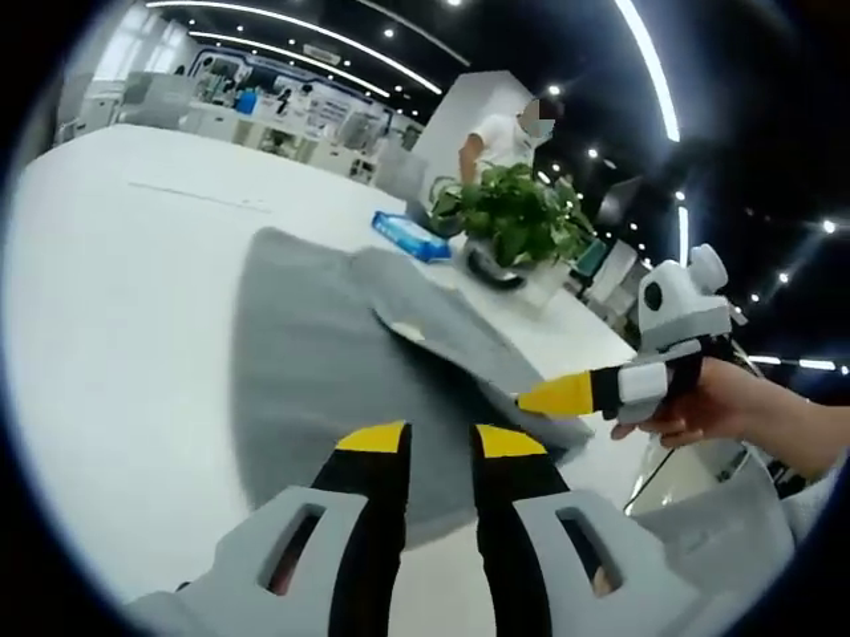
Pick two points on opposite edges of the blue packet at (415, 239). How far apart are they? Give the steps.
Physical span ~ 17.7 cm
Edge pixels: (375, 216), (446, 258)
Span in the image = sqrt((446 - 375)**2 + (258 - 216)**2) = 82 px
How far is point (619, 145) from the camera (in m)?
3.08
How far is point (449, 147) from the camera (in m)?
3.16
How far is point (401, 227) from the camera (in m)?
0.57
